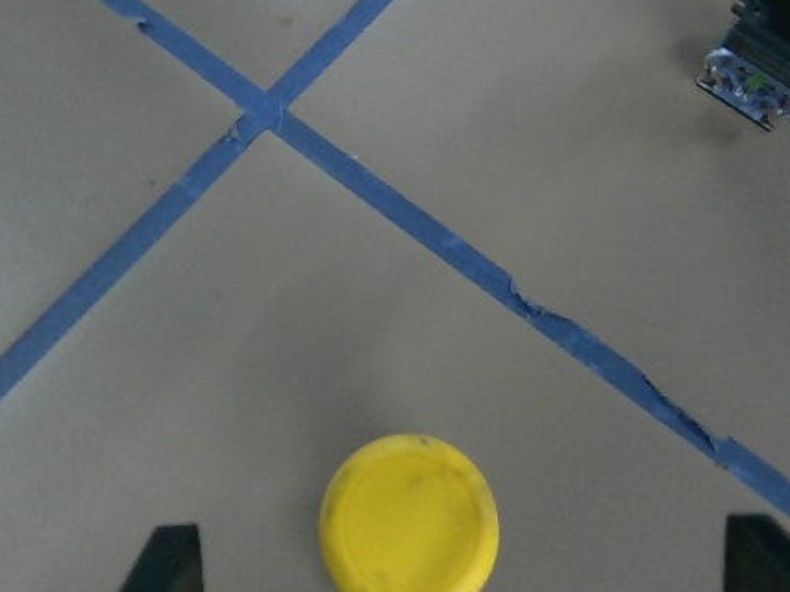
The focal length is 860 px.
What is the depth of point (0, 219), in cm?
28.4
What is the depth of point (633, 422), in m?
0.268
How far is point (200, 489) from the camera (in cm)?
25.5
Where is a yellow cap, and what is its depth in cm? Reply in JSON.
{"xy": [409, 515], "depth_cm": 18.1}
